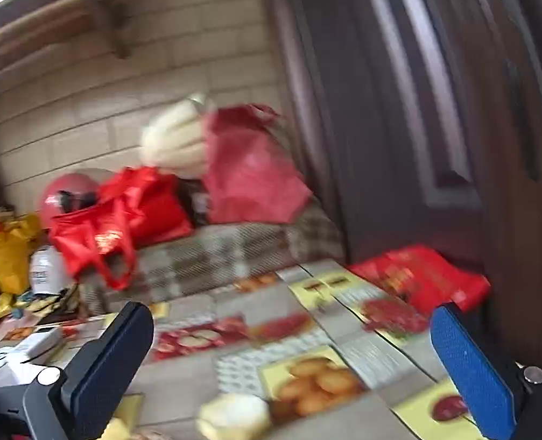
For this image, determine the depth of point 267,323. Use centimetres. Reply in plain English.
Relative to the camera, point 267,323 sits at a depth of 51.7 centimetres.
What is the direct line distance between point 447,3 and point 120,143? Use centimetres. Reply in plain English.
The direct distance between point 447,3 and point 120,143 works out to 110.1 centimetres.
Compute the depth of point 384,439 in camera coordinates. Use centimetres. Reply in plain English.
The distance from the camera to point 384,439 is 22.0 centimetres.
depth of point 177,31
Use centimetres. Reply in plain English.
The depth of point 177,31 is 110.5 centimetres.
